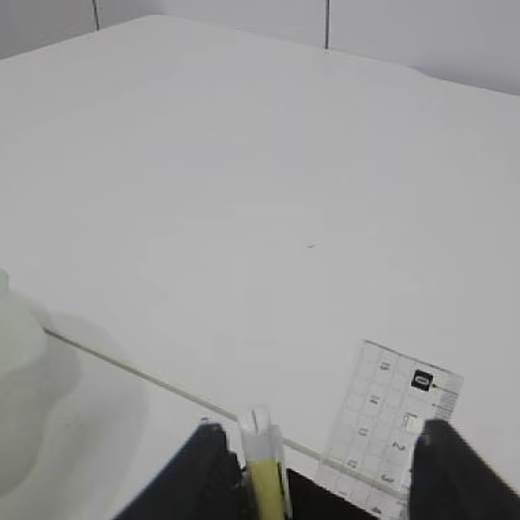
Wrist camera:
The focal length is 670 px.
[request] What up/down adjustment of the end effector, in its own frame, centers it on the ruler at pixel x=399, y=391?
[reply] 1.0 in down.
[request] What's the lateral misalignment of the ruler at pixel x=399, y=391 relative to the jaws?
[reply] 0.9 in to the right.
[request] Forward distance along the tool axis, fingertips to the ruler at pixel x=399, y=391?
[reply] 2.2 in.
